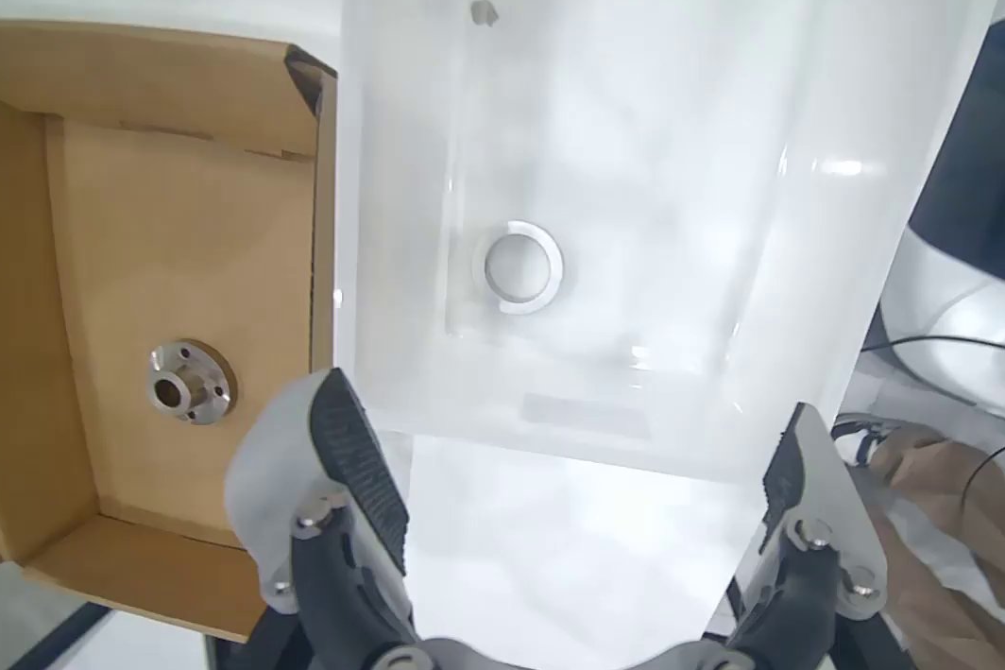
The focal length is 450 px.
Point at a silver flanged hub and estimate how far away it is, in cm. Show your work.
Position in the image: (188, 380)
Edge pixels: (148, 379), (236, 385)
Apparent size = √((236 − 148)² + (385 − 379)²) = 88 px
Real size ≈ 5.5 cm
Depth = focal length × real size / apparent size = 450 × 5.5 / 88 = 28.1 cm
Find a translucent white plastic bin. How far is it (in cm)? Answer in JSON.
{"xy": [402, 166], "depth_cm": 22.9}
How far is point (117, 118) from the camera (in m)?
0.230
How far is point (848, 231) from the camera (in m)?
0.240
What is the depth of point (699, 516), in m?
0.311
